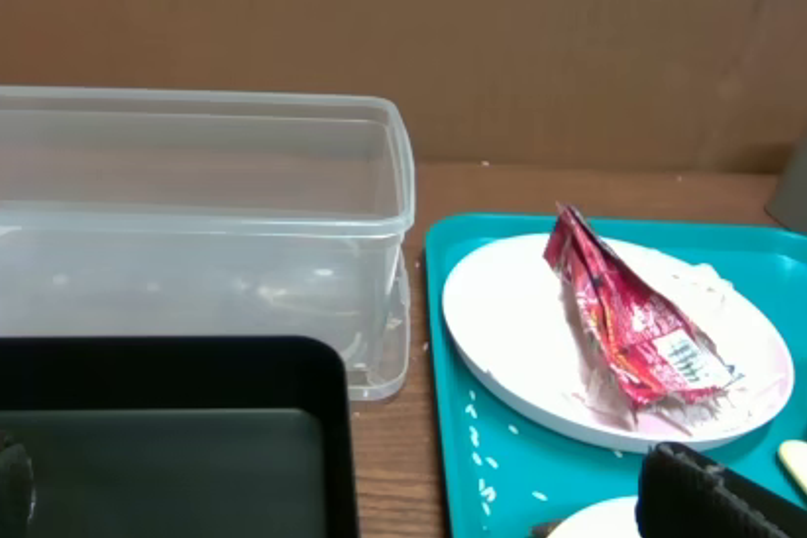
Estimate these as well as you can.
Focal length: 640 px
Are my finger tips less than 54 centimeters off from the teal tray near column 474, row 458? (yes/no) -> yes
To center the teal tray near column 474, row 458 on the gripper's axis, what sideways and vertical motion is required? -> 6.5 centimeters right and 15.2 centimeters down
